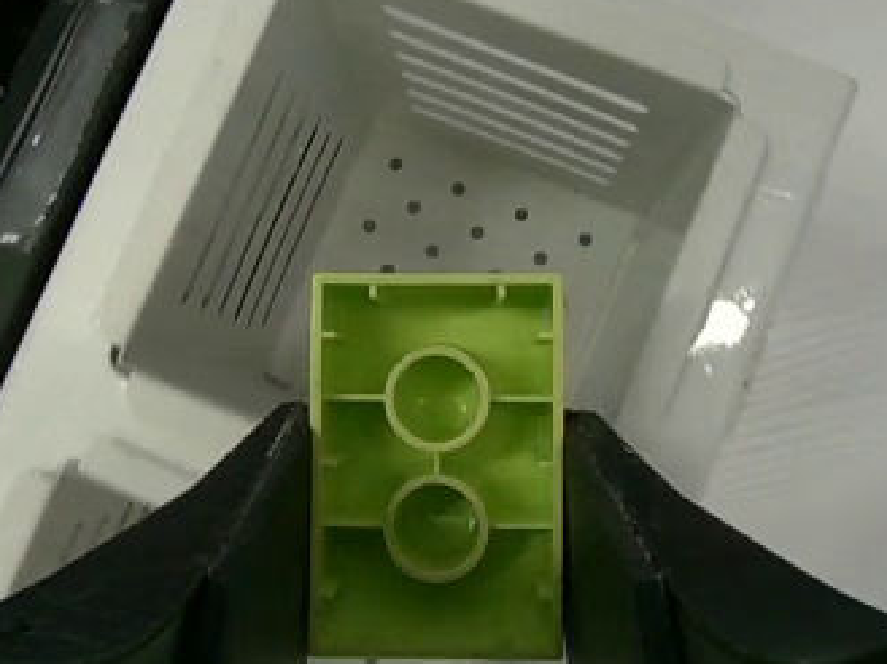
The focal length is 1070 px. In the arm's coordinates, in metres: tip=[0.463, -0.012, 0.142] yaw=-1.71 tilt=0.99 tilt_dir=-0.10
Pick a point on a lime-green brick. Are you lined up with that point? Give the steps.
Lime-green brick: pixel (435, 365)
Going straight down, the gripper lands at: (435, 430)
Offset right in the image ≈ 0.001 m
Offset up in the image ≈ 0.008 m
Image right, in the arm's axes = (cos(yaw), sin(yaw)) = (cos(-1.71), sin(-1.71)) = (-0.139, -0.990)
Image up, in the arm's axes = (-sin(yaw), cos(yaw)) = (0.990, -0.139)
Move = offset right × image right + offset up × image up = 0.001 × (-0.139, -0.990) + 0.008 × (0.990, -0.139) = (0.008, -0.002) m
Goal = tip + move = (0.463, -0.012) + (0.008, -0.002) = (0.471, -0.014) m
Distance to move = √(0.008² + (-0.002)²) = 0.008 m
Lined up (within 0.02 m)? 0.008 < 0.02, so yes
